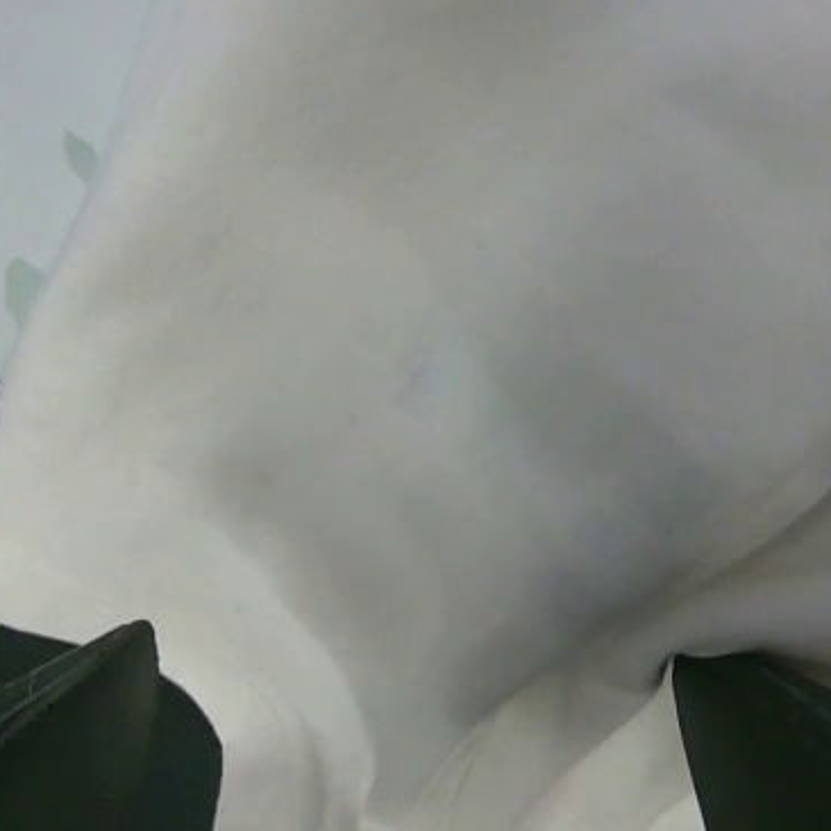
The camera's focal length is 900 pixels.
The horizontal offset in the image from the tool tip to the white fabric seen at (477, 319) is 0.010 meters right.
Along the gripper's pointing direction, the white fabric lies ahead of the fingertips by 0.040 meters.
